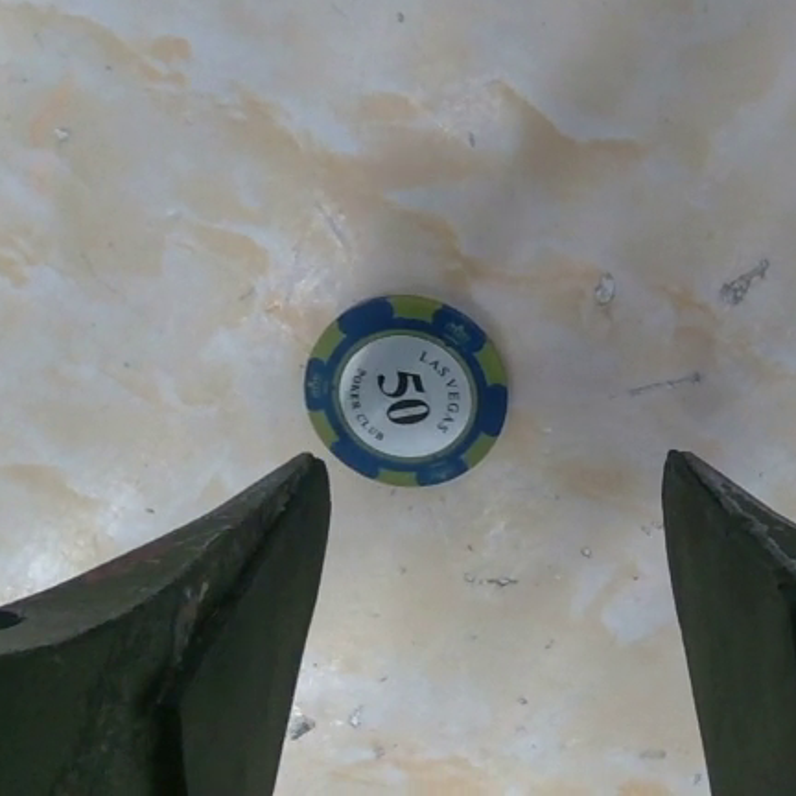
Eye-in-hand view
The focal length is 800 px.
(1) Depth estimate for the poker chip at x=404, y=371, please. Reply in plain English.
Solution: Measured from the camera, the poker chip at x=404, y=371 is 155 mm away.
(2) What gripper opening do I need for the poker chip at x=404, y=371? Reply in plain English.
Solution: Edge to edge, the poker chip at x=404, y=371 spans 40 mm.
